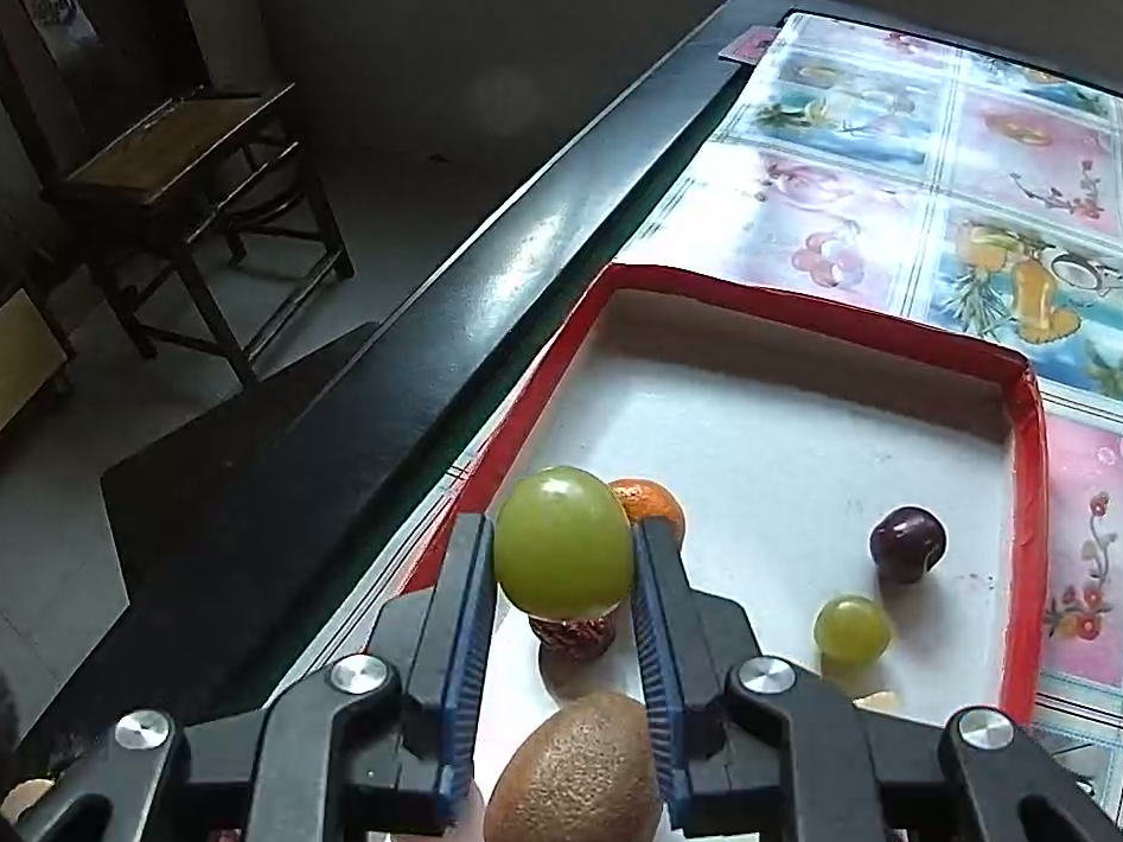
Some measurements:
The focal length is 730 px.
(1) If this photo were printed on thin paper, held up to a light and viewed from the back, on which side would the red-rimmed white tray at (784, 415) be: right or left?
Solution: left
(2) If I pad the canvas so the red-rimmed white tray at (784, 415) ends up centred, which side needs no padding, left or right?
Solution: left
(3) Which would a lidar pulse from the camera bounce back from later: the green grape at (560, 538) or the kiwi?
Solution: the kiwi
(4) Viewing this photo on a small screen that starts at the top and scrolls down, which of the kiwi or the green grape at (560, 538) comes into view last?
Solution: the kiwi
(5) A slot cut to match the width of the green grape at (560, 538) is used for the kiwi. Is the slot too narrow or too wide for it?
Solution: too narrow
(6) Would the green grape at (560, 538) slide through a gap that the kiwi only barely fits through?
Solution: yes
